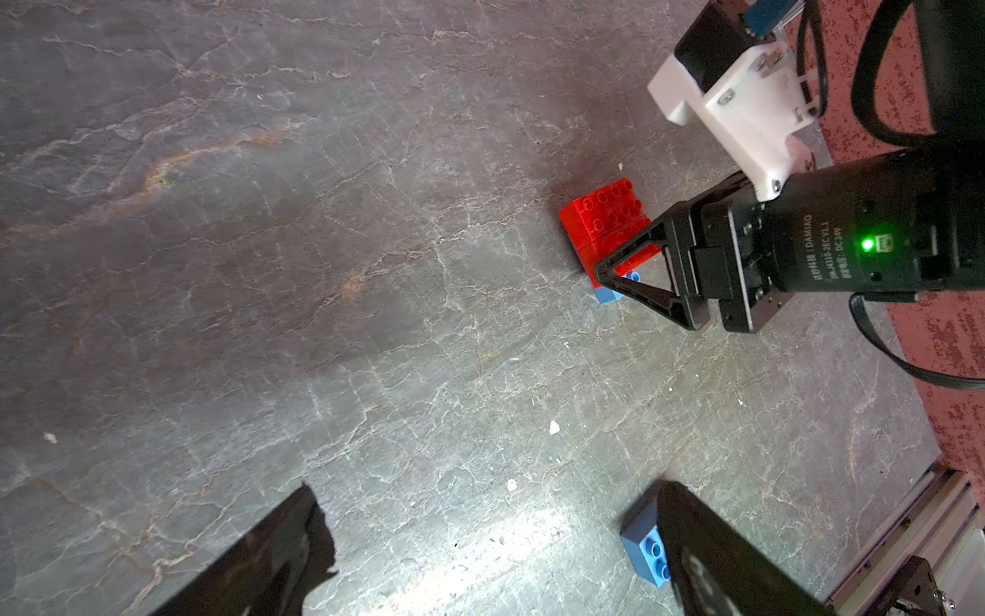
Operator: Shift the hand to face the blue lego brick at (641,537): how much over and up or down? Use metres.
Robot: 0.109 meters right and 0.162 meters down in the gripper's frame.
Operator: What translation, sideways and vertical only, points the jaws at the red lego brick at (607,208)? Use metres.
Robot: Move 0.092 meters right and 0.029 meters up to align with the red lego brick at (607,208).
Operator: After a 0.06 meters push forward along its pointing axis, is the end effector still shy of the blue lego brick at (641,537)? (Y/N)
Robot: Y
Operator: Tell me how much farther the gripper must advance to line up with the red lego brick at (607,208). Use metres.
Robot: Approx. 0.210 meters.
